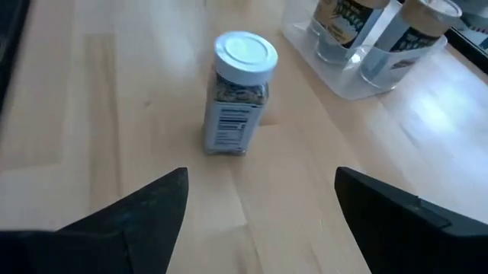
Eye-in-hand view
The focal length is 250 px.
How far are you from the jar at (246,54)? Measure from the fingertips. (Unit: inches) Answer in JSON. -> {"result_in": 3.9}
